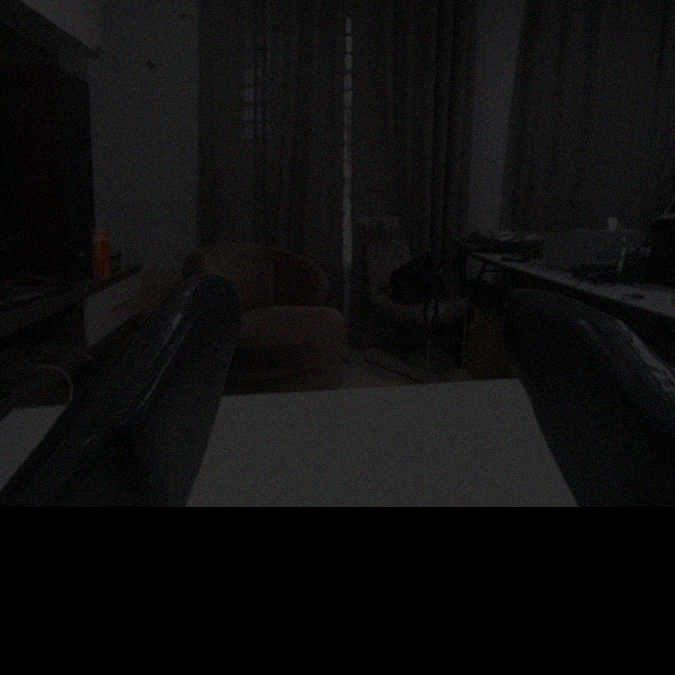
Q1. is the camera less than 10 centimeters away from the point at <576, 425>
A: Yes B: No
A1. A

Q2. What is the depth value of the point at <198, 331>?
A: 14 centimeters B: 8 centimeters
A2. B

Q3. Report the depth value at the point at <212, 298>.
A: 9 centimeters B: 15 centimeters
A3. A

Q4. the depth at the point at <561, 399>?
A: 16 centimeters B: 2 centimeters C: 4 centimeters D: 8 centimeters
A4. D

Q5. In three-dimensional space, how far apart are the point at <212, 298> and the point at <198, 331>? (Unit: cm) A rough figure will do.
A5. 1 centimeter

